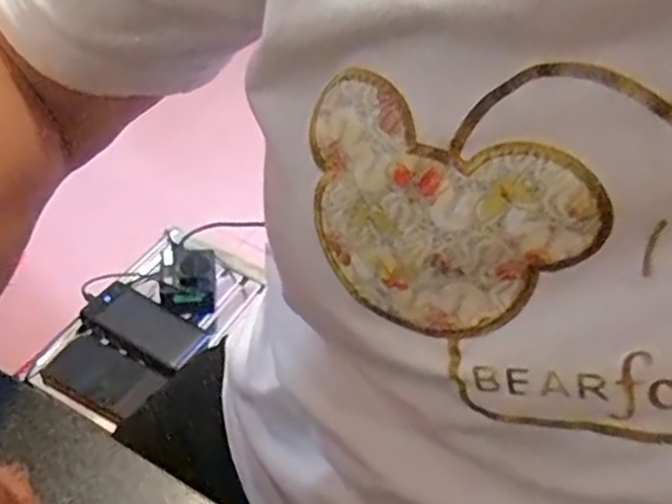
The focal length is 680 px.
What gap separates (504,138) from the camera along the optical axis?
208mm

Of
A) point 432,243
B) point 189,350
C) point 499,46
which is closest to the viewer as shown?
point 499,46

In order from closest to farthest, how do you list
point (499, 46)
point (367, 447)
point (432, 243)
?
point (499, 46) → point (432, 243) → point (367, 447)

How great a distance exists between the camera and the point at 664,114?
0.632ft

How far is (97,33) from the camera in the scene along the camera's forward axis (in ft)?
0.836

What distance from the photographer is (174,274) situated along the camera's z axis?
84.0cm

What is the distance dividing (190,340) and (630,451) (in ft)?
2.106

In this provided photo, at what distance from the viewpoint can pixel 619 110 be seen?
19.8 cm

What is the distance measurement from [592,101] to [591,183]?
23 millimetres

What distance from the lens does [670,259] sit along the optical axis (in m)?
0.203

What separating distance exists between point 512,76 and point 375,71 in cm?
4.2

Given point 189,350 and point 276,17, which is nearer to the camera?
point 276,17

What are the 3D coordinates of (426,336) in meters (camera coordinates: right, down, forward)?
(0.031, 0.030, 0.244)

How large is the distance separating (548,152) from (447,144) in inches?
1.14

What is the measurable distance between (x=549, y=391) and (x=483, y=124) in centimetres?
8.6

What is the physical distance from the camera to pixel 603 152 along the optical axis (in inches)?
7.89

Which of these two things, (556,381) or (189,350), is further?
(189,350)

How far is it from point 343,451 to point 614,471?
0.421 ft

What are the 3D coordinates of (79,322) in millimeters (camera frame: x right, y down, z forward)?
(-322, 88, 821)

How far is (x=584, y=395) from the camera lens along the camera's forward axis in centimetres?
21.8

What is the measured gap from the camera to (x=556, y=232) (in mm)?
209

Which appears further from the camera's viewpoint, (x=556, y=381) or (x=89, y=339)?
(x=89, y=339)

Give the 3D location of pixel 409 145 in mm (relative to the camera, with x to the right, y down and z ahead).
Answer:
(23, -33, 217)
